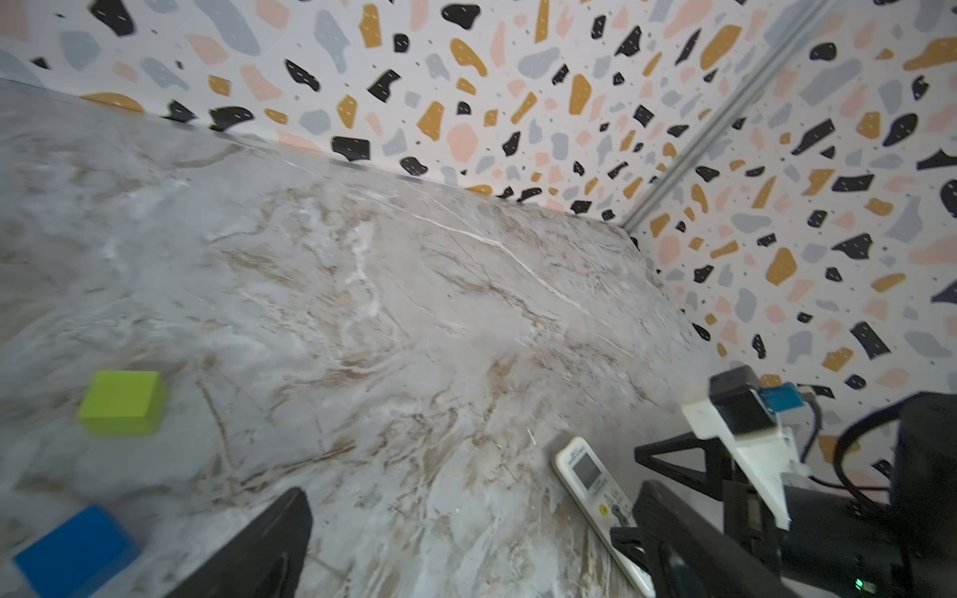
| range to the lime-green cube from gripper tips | 24.3 cm |
